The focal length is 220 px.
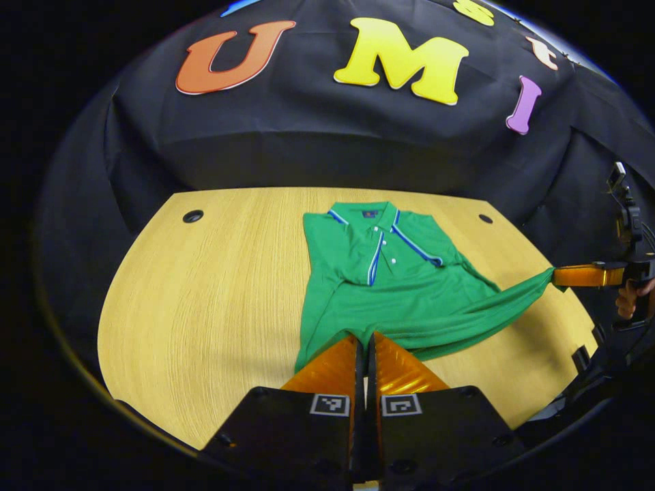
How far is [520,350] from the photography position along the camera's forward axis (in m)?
0.206

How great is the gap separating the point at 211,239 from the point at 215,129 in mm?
312

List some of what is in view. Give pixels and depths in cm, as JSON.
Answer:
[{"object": "green shirt", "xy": [384, 286], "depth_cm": 31.1}, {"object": "collar", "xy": [364, 212], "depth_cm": 48.6}, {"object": "wooden table", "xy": [208, 307], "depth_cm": 27.5}]

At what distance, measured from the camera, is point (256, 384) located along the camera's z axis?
198mm

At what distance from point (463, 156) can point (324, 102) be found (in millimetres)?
439

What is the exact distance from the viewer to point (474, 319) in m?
0.231

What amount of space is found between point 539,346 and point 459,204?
1.725ft

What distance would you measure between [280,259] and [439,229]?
35.0cm

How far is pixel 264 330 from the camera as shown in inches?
10.16

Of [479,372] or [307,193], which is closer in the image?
[479,372]

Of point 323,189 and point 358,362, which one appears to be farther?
point 323,189

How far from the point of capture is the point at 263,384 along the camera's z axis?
0.650 feet

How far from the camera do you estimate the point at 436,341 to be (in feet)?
0.692

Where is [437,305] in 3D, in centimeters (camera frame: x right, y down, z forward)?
(16.4, 10.5, 28.8)

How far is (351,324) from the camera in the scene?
0.266m

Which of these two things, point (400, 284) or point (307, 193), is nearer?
point (400, 284)

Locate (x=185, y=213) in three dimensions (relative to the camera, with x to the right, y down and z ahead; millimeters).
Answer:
(-356, -90, 449)

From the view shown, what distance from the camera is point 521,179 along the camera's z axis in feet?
1.732
